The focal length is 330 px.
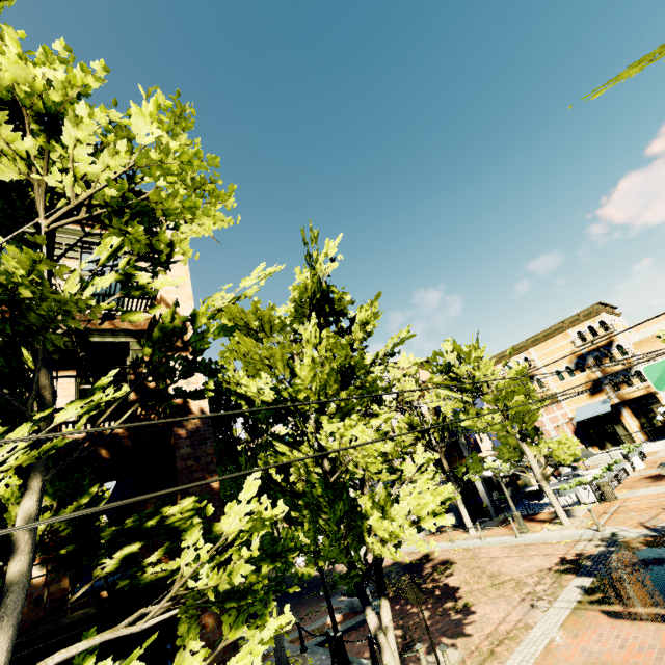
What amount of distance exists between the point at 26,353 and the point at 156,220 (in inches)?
193

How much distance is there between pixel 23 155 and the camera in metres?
3.09

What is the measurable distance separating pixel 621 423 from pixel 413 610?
2861cm

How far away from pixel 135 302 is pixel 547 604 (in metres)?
14.5

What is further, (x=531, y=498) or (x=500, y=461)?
(x=531, y=498)

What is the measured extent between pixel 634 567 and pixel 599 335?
88.0 ft

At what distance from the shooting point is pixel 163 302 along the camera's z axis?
8953 mm

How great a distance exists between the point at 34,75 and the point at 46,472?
3.86m

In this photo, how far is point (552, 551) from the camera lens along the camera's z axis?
13.5 m

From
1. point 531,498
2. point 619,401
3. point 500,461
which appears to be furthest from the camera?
point 619,401

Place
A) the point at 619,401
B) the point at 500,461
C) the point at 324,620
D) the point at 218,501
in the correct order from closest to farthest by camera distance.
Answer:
the point at 218,501, the point at 324,620, the point at 500,461, the point at 619,401

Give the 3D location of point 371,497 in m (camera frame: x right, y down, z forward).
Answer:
(0.88, 3.71, 7.49)

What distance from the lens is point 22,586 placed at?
2.96 m

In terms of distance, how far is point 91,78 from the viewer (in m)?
3.29

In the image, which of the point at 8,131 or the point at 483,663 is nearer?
the point at 8,131

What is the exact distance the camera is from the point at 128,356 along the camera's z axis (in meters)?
8.08

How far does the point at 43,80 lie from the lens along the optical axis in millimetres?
3053

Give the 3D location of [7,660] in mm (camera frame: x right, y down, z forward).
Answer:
(-2657, 2682, 2721)

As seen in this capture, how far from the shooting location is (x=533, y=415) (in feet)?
53.0

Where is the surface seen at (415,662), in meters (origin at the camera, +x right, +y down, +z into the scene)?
(2.26, 9.01, 9.09)

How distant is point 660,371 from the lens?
5.21 metres

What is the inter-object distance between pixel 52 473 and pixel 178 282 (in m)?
2.49

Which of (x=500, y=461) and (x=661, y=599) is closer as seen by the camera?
(x=661, y=599)
